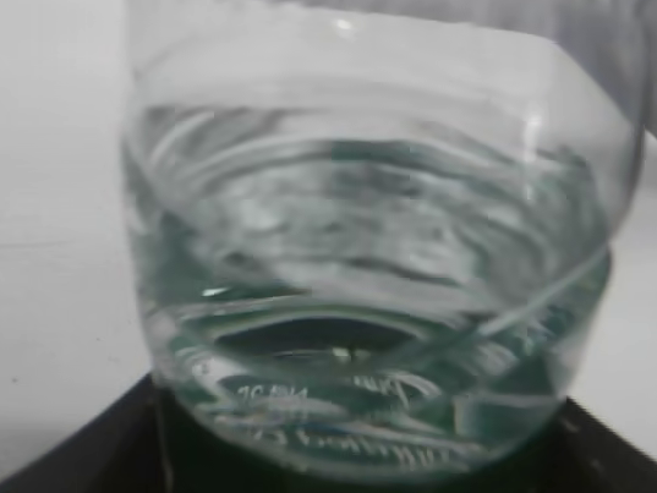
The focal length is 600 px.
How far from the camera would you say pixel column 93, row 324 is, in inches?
It's roughly 6.5 inches from the lens.
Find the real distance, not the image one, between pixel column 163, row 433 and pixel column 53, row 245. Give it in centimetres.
Just about 11.7 centimetres.
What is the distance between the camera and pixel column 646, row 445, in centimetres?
That's 15.8 centimetres.
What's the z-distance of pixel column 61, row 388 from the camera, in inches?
5.8 inches.
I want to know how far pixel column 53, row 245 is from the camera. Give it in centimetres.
19.2 centimetres from the camera.
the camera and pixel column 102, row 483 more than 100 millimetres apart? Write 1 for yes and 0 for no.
0
